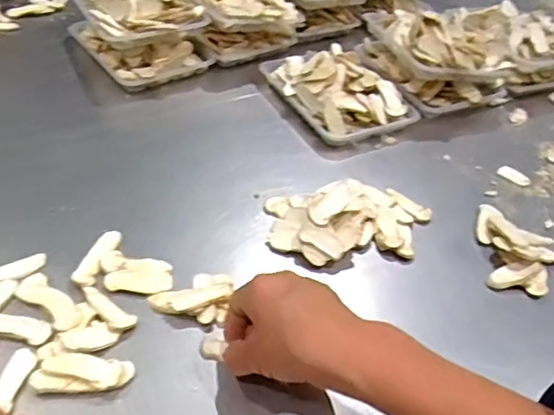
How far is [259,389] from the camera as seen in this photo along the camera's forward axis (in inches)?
15.21

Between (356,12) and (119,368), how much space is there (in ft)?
2.188

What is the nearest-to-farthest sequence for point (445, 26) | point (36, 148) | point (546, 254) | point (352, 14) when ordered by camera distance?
1. point (546, 254)
2. point (36, 148)
3. point (445, 26)
4. point (352, 14)

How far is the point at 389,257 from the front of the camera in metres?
0.496

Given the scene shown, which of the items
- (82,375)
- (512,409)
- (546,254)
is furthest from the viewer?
(546,254)

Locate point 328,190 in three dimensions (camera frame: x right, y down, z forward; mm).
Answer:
(48, -16, 509)

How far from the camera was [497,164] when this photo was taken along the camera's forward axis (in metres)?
0.608

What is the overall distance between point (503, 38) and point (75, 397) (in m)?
0.651

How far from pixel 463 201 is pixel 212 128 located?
0.932 feet

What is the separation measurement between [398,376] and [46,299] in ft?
0.900

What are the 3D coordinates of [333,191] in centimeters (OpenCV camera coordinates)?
(5.3, -1.5, 50.6)

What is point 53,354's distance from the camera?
0.380 meters

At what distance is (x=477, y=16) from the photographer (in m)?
0.742

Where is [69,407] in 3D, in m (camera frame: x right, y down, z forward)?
(-0.141, 0.136, 0.360)

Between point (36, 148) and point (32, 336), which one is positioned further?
point (36, 148)

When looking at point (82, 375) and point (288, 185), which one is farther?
point (288, 185)

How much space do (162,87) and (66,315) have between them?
359 mm

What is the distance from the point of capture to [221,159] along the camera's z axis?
0.583m

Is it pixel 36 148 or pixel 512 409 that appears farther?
pixel 36 148

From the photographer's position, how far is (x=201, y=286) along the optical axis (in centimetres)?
43.6

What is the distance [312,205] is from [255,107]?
203 millimetres

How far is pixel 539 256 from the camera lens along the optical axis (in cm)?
49.3

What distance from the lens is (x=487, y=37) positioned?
2.215 ft
